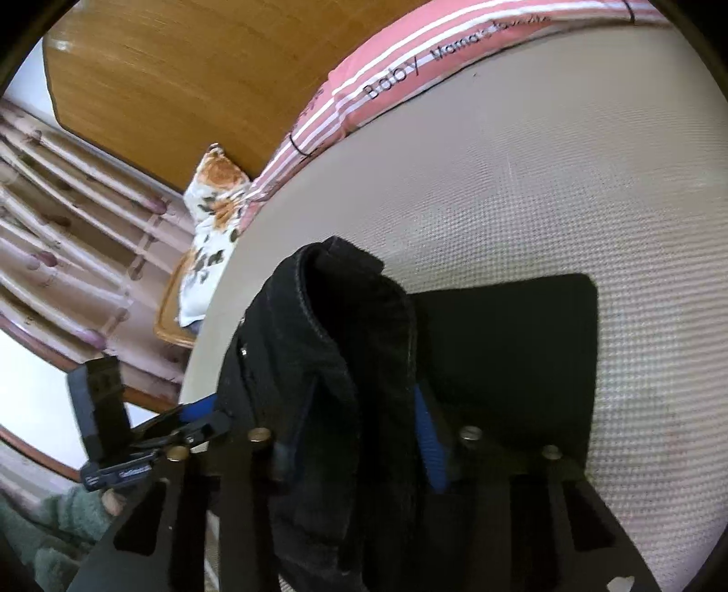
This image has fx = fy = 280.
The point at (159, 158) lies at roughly 77.1 centimeters from the camera.
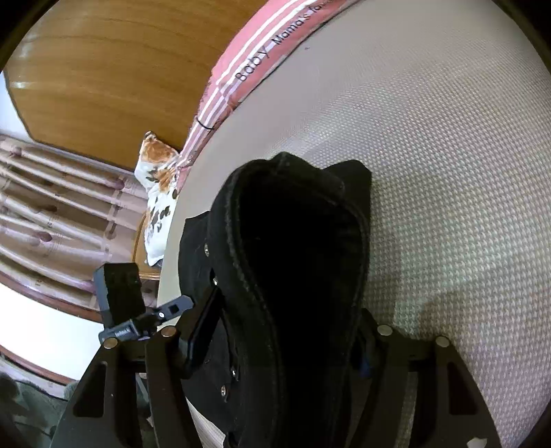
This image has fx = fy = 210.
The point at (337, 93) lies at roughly 16.3 centimeters from the camera.
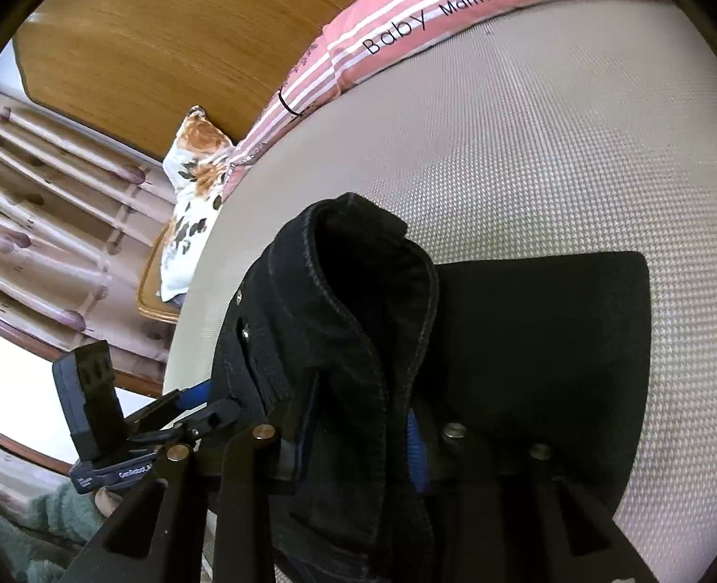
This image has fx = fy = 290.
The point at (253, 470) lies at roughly 5.9 centimeters from the camera.
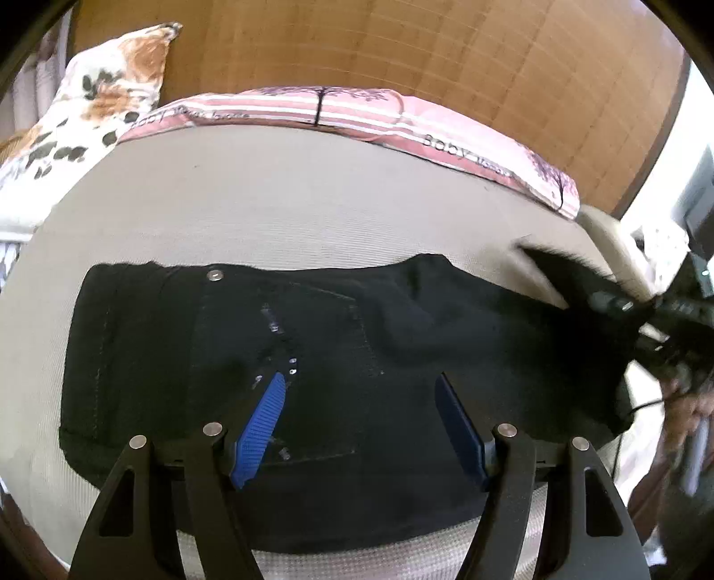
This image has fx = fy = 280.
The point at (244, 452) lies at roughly 6.7 centimeters from the camera.
